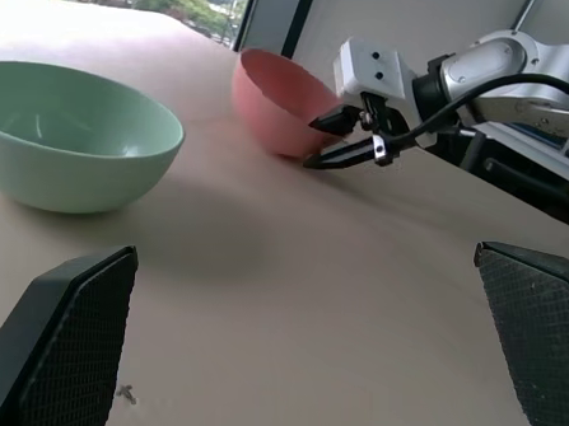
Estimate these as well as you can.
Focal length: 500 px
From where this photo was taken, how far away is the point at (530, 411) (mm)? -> 84 millimeters
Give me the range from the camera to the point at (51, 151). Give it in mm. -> 237 millimeters
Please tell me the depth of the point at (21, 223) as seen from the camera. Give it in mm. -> 257 millimeters
